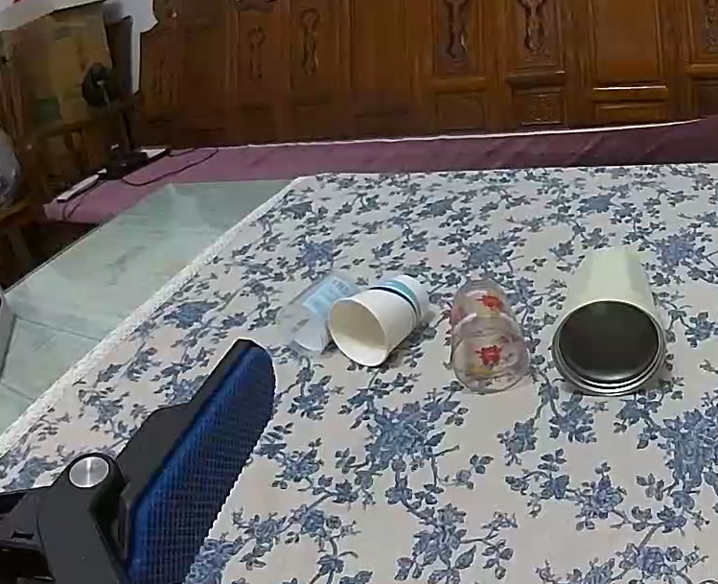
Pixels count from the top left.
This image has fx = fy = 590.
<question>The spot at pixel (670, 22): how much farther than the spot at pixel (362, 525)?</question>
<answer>832 mm</answer>
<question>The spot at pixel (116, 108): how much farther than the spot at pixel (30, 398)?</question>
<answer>1342 mm</answer>
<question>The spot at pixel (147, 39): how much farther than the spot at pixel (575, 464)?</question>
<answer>1667 mm</answer>
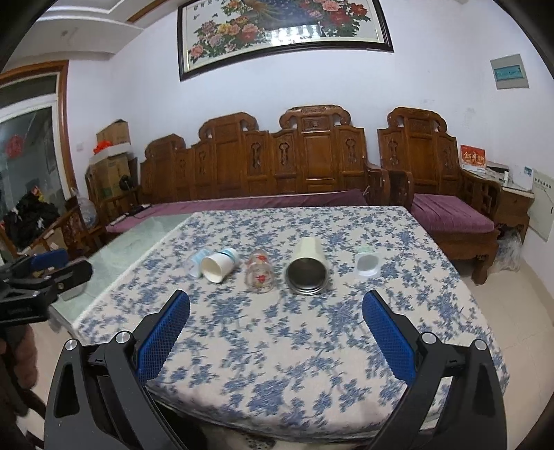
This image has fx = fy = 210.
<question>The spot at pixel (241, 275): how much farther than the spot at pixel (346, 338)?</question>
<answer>207 mm</answer>
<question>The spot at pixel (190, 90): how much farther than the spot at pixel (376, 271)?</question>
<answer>1023 mm</answer>
